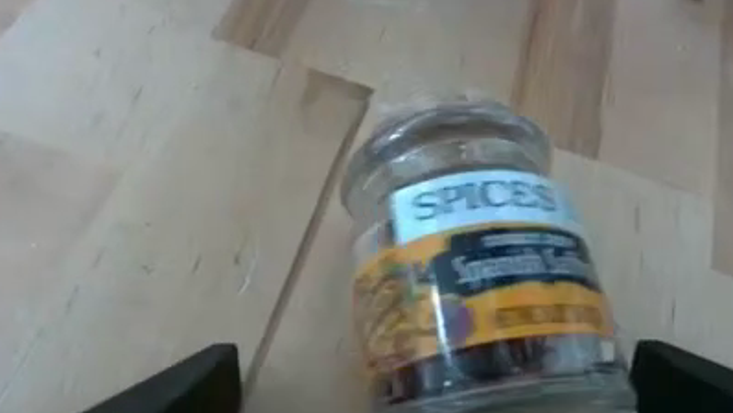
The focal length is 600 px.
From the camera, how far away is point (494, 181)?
0.089 meters

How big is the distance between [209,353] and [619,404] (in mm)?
66

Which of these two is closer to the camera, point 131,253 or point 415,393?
point 415,393

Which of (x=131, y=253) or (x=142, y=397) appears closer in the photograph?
(x=142, y=397)

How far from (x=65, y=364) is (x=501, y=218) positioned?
8.3 cm

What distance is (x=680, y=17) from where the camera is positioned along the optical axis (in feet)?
0.583

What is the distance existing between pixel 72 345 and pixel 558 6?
15.1 cm

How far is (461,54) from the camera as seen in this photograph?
0.524 feet

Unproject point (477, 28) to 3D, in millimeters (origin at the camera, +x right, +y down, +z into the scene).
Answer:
(30, -48, 166)

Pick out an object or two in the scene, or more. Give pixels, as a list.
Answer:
- small glass spice jar (479, 294)

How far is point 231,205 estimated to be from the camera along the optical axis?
129mm

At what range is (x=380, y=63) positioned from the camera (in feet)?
0.509

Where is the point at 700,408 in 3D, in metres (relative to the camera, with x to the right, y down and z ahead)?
(0.048, 0.029, 0.082)

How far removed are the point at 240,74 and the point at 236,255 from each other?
4.9 centimetres

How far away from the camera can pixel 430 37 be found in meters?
0.162

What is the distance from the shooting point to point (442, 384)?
0.077 m

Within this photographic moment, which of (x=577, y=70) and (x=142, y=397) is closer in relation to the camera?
(x=142, y=397)

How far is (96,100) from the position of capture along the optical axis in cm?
14.0
